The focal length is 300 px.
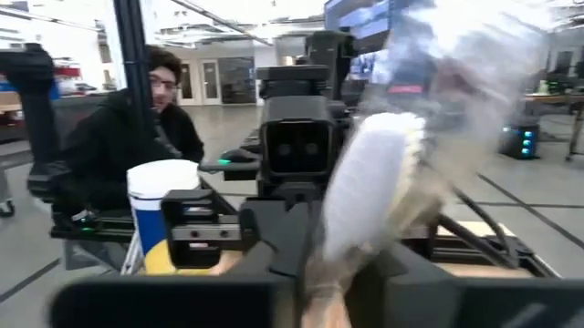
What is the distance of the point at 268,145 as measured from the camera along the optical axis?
19.7 cm

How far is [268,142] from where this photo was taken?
0.196 meters

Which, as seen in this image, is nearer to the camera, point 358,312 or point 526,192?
point 358,312

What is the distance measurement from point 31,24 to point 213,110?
2776 mm

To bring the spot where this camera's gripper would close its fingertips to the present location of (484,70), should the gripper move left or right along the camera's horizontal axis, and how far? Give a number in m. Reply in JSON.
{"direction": "right", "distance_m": 0.037}

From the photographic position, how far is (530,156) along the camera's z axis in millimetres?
4058

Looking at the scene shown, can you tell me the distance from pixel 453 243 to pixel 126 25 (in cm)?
74.9

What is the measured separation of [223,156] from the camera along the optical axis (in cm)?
102.6

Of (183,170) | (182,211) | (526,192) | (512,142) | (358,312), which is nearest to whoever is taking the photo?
(358,312)

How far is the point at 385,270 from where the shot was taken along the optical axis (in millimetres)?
62

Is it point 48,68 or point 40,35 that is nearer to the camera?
point 48,68

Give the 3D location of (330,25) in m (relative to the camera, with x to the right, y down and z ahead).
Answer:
(0.167, -0.597, 1.268)

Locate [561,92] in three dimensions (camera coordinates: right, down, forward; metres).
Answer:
(3.918, -1.049, 4.268)

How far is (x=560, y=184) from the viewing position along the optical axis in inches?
124.31

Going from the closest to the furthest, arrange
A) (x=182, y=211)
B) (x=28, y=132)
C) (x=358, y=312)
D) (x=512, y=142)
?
1. (x=358, y=312)
2. (x=182, y=211)
3. (x=28, y=132)
4. (x=512, y=142)

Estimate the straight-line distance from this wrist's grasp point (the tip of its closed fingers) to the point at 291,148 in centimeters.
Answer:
9.7

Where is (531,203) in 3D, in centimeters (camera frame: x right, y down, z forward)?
(224.9, 36.7, 275.5)

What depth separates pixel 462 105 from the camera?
0.245 feet

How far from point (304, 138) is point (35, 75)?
665mm

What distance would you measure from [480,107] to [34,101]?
2.572 feet

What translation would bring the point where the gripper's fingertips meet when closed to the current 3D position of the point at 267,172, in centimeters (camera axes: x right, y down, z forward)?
(-2.7, -1.3, 9.6)

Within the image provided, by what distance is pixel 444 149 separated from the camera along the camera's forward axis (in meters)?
0.075

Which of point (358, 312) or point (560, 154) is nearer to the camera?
point (358, 312)

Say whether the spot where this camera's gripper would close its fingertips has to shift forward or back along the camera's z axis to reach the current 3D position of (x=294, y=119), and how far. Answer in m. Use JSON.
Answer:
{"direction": "forward", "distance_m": 0.079}

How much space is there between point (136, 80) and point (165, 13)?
5145 millimetres

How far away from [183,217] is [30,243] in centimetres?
293.0

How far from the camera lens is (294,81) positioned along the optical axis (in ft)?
0.803
